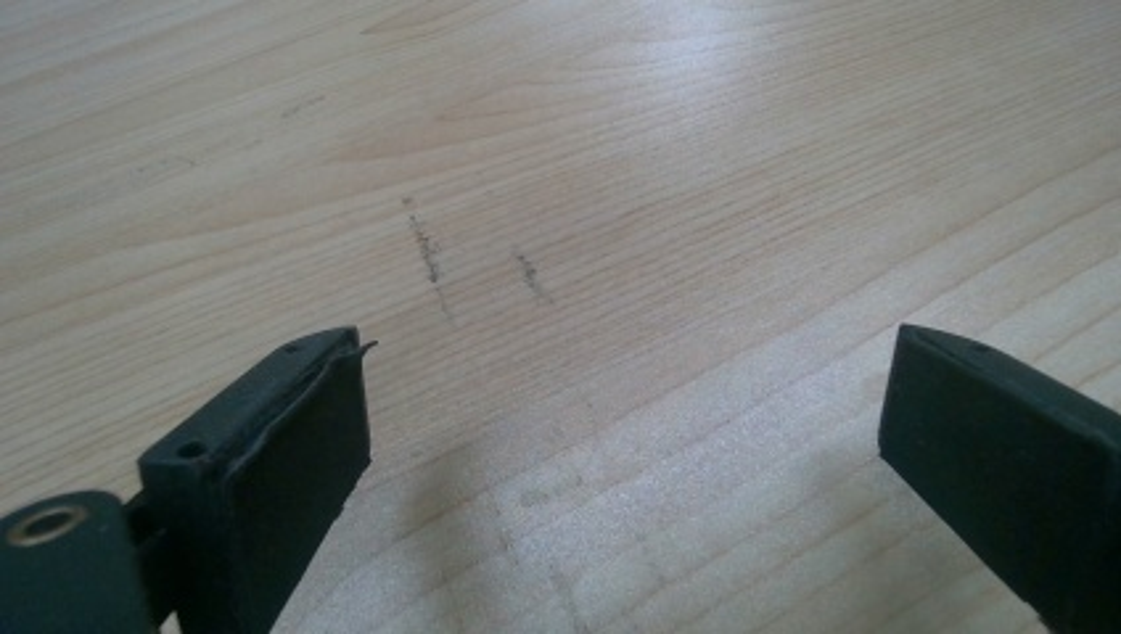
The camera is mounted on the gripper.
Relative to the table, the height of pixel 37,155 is 0.0 centimetres.
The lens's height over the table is 11.3 centimetres.
